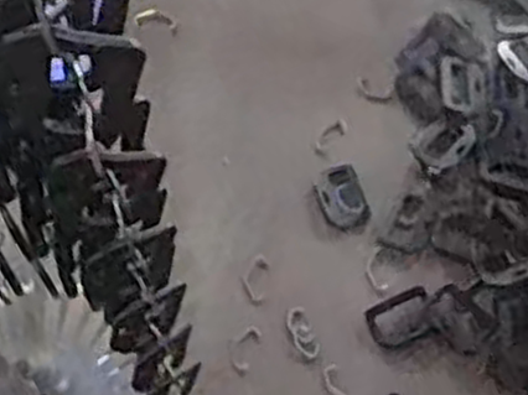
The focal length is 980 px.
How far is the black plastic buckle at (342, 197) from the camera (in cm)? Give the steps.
Edges: (330, 166), (353, 229)
Actual size ≈ 6.1 cm
Size in pixels = √((353 - 330)² + (229 - 166)²) = 67 px
Depth = focal length · actual size / size in pixels = 980 · 6.1 / 67 = 89.2 cm
